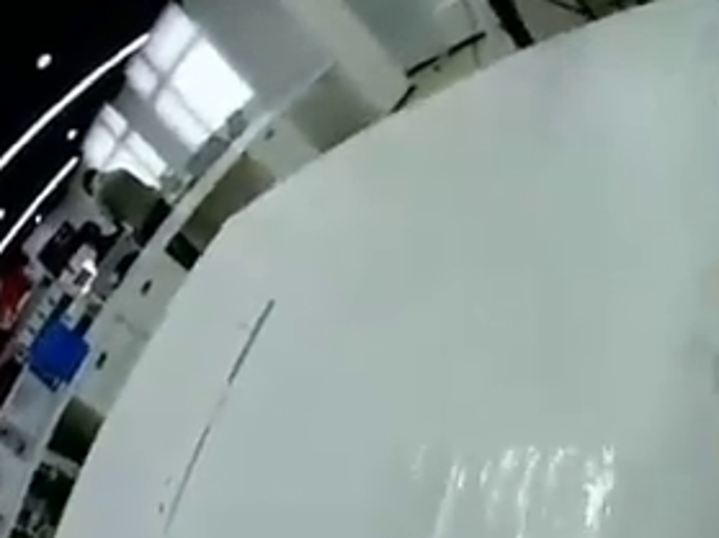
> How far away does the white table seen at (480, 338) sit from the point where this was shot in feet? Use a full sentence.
Looking through the camera, the white table seen at (480, 338) is about 1.1 feet away.
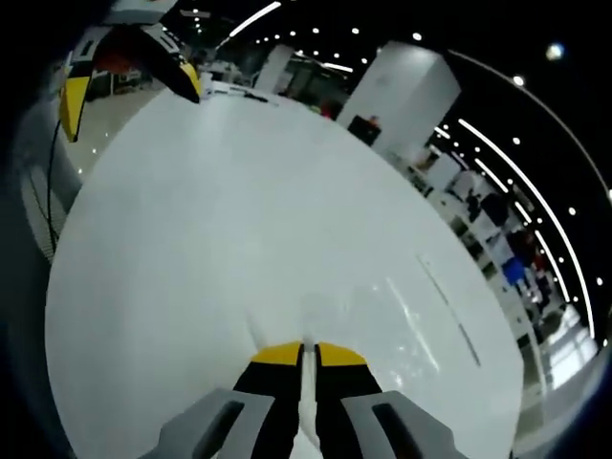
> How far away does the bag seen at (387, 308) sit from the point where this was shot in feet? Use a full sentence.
Looking through the camera, the bag seen at (387, 308) is about 0.8 feet away.
